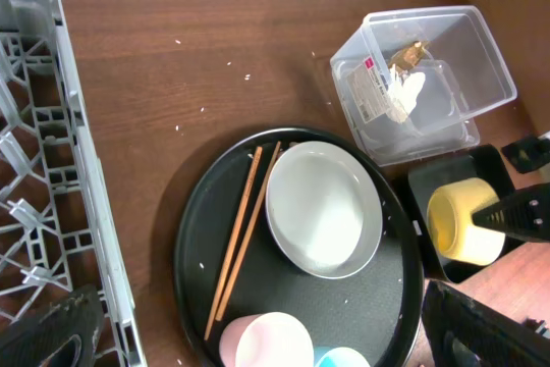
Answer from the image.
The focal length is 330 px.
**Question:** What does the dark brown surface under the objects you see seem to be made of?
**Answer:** It seems to be made of wood.

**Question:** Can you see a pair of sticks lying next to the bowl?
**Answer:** Yes, two thin brown sticks lie beside the bowl.

**Question:** left/right distance from the fingertips to the round tray at (198,236)
Give it in m.
**Answer:** left 0.077

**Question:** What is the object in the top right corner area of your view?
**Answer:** It is a clear plastic container with a few small items inside.

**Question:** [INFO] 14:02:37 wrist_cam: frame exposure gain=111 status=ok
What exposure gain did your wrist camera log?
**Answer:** A gain of 111

**Question:** What's the forward offset of the round tray at (198,236) from the fingertips along the tool axis, in m?
**Answer:** 0.246

